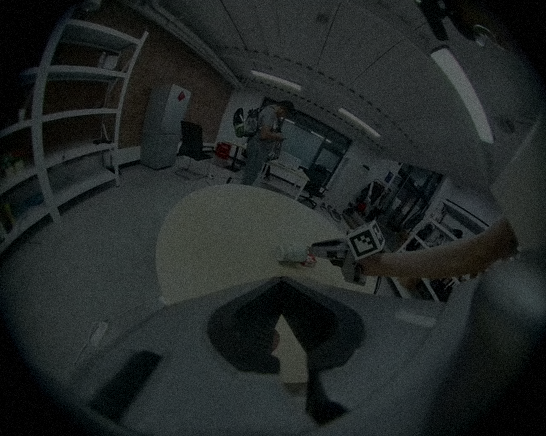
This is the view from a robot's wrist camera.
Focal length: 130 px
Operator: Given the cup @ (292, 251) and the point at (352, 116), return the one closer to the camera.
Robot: The cup @ (292, 251)
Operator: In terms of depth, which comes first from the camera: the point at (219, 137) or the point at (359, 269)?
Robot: The point at (359, 269)
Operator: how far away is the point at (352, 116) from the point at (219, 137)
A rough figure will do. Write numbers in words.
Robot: Four thousand three hundred twenty-two millimetres
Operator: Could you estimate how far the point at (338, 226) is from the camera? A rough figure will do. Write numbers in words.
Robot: Three thousand one hundred thirty-four millimetres
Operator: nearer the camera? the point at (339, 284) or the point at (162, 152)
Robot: The point at (339, 284)
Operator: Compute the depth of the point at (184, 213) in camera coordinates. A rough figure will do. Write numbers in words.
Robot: Three hundred ninety-five millimetres
